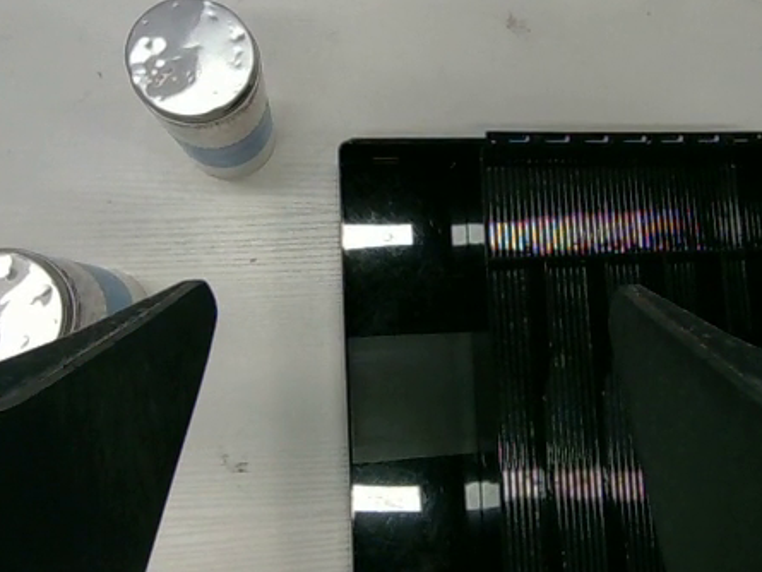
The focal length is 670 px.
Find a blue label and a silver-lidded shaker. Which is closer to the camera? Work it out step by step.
Blue label: at (232, 156), depth ~ 38.0 cm
Silver-lidded shaker: at (190, 50), depth ~ 30.0 cm
Compare the depths: 30.0 < 38.0
Closer: silver-lidded shaker
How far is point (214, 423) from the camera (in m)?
0.417
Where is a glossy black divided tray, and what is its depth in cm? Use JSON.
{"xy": [499, 483], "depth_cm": 43.8}
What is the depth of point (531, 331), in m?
0.455
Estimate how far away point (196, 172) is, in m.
0.438
